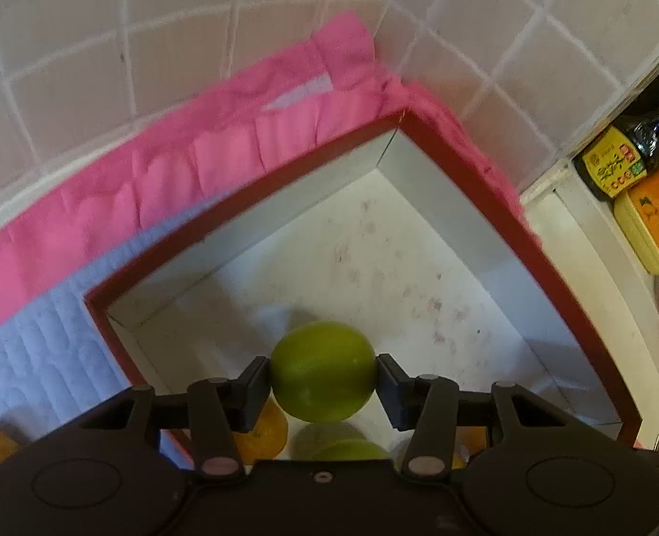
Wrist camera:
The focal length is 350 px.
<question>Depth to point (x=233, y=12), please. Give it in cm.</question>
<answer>17.3cm</answer>
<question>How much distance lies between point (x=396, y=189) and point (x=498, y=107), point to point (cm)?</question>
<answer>10.7cm</answer>
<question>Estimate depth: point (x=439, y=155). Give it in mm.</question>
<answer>217mm</answer>
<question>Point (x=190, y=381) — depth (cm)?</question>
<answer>17.2cm</answer>
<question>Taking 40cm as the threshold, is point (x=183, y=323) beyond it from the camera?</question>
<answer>nope</answer>
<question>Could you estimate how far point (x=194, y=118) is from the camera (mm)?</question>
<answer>209mm</answer>
